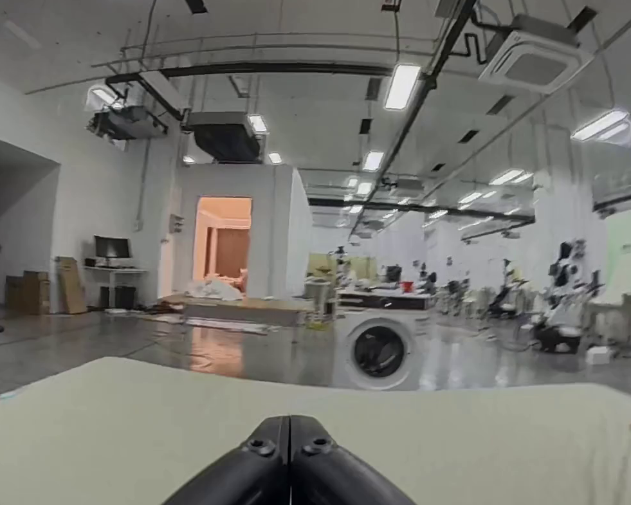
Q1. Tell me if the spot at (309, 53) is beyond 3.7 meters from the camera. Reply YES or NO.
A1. YES.

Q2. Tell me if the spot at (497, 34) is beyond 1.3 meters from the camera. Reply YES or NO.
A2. YES.

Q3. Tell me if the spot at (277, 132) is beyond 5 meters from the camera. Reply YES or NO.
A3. YES.

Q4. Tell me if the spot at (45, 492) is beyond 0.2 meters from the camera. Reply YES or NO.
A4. YES.

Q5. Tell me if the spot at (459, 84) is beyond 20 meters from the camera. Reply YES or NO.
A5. NO.

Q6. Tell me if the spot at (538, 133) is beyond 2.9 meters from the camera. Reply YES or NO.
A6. YES.

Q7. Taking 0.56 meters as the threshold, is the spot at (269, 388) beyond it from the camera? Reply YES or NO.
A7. YES.

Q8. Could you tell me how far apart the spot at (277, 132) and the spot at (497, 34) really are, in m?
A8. About 6.88 meters.

